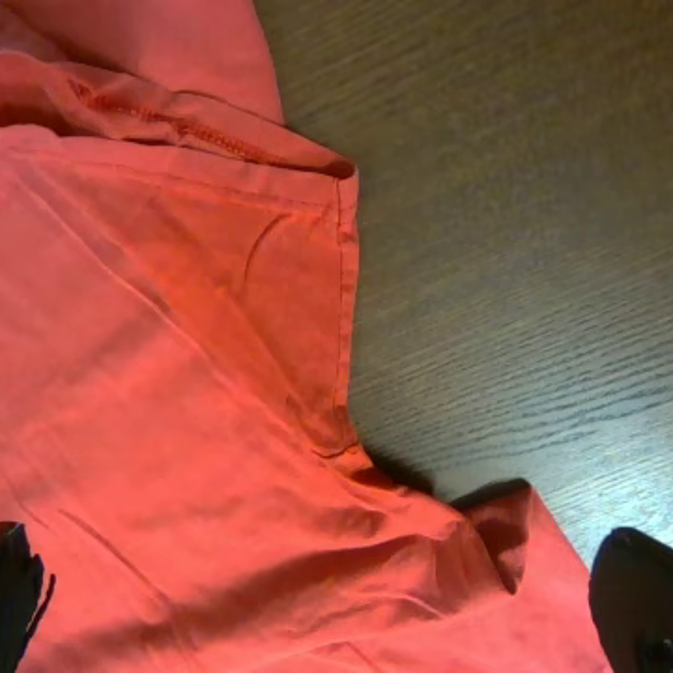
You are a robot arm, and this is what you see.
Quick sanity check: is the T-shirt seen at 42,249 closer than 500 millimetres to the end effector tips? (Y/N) Y
